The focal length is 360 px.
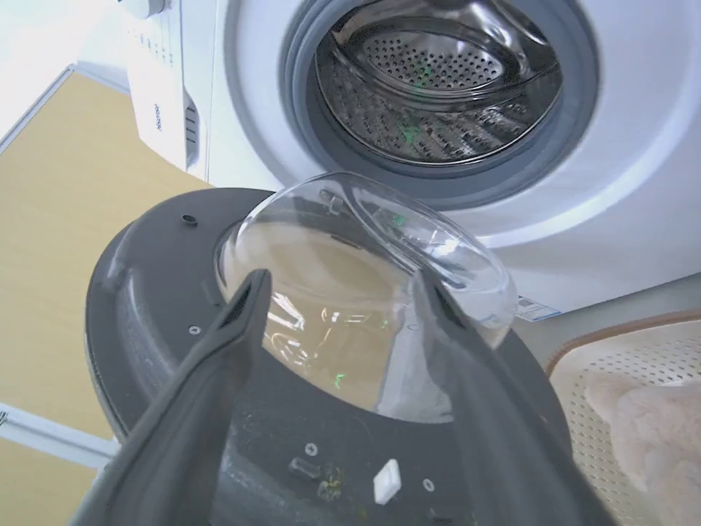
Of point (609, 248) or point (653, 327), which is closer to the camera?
point (653, 327)

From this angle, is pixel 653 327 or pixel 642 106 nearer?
pixel 642 106

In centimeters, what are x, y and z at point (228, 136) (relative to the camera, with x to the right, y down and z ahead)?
(-17.8, -18.6, 51.7)

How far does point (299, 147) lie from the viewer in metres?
0.512

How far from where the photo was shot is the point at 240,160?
55.5 centimetres

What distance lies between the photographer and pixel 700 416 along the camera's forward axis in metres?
0.323

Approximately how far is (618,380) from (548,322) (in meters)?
0.373

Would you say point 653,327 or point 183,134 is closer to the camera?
point 653,327

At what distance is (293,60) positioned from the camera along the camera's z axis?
39.6cm

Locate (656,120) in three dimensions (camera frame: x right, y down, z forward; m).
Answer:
(0.301, -0.141, 0.354)

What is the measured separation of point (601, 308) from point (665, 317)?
240 mm

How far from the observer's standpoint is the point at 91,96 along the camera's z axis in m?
1.005

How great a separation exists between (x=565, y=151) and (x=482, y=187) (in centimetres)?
10.9

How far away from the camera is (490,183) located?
492mm

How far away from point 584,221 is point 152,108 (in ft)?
2.039

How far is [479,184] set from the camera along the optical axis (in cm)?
50.6

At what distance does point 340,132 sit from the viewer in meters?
0.540

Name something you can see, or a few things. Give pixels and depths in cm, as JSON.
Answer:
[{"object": "plush toy", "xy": [672, 430], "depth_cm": 32.4}]
